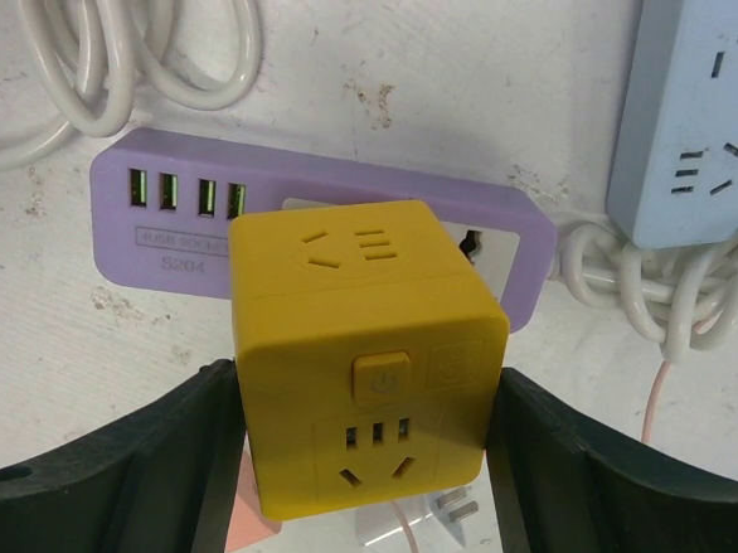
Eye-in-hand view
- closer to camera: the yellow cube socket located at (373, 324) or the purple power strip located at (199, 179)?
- The yellow cube socket.
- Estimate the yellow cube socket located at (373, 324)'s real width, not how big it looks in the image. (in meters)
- About 0.056 meters.
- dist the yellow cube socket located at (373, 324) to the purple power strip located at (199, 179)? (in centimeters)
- About 9.6 centimeters.
